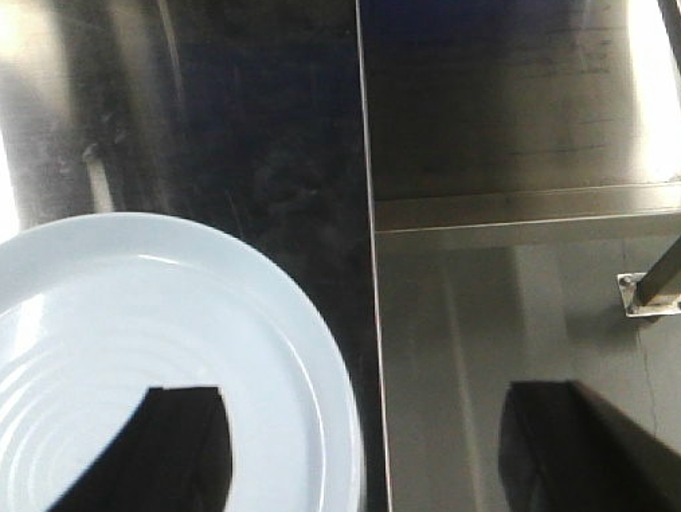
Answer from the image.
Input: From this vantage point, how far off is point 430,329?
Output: 114.1 centimetres.
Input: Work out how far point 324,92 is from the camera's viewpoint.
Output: 30.7 centimetres.
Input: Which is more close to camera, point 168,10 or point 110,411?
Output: Point 110,411.
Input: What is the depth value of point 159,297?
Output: 26.4 centimetres.
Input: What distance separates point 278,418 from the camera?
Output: 24.1 centimetres.
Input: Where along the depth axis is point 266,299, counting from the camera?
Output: 25.1 centimetres.
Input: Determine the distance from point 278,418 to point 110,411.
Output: 6.1 centimetres.
